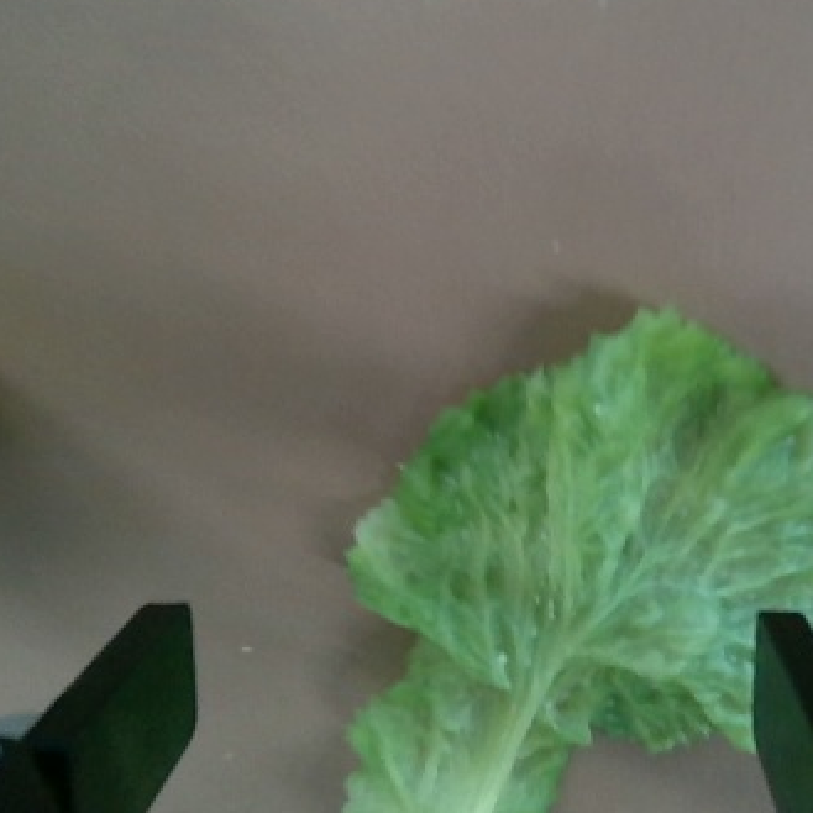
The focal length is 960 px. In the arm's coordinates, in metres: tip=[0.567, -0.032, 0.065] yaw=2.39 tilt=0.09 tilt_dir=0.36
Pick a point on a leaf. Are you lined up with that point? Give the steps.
Leaf: pixel (611, 549)
Going straight down, the gripper lands at: (506, 490)
Error right in the image ~ 0.024 m
Error up in the image ~ -0.009 m
Image right, in the arm's axes = (cos(yaw), sin(yaw)) = (cos(2.39), sin(2.39)) = (-0.731, 0.683)
Image up, in the arm's axes = (-sin(yaw), cos(yaw)) = (-0.683, -0.731)
Move = error right * image right + error up * image up = 0.024 * (-0.731, 0.683) + (-0.009) * (-0.683, -0.731) = (-0.011, 0.023) m
Goal = tip + move = (0.567, -0.032) + (-0.011, 0.023) = (0.556, -0.009) m
Distance to move = sqrt((-0.011)**2 + 0.023**2) = 0.025 m
Lined up (within 0.02 m)? 0.025 >= 0.02, so no
